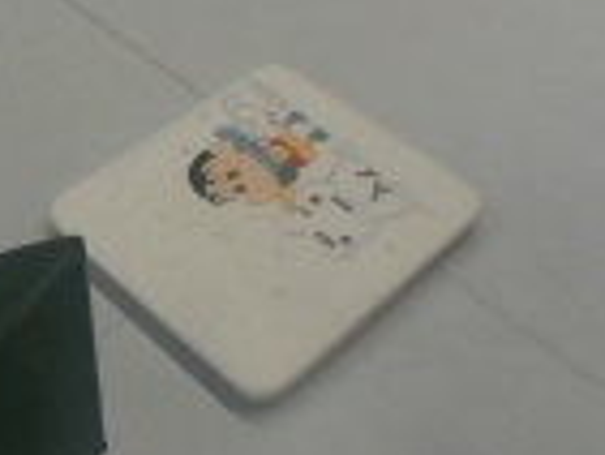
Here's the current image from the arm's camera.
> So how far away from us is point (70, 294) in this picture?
9.3 cm
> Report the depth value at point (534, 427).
14.5 cm
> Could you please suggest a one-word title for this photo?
Coaster
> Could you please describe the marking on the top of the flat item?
A cartoon child with white characters
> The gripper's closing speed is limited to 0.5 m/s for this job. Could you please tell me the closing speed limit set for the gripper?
The gripper's closing speed is limited to 0.5 m/s.
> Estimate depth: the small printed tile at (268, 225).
16.5 cm
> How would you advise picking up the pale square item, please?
Grip it gently by opposite edges.
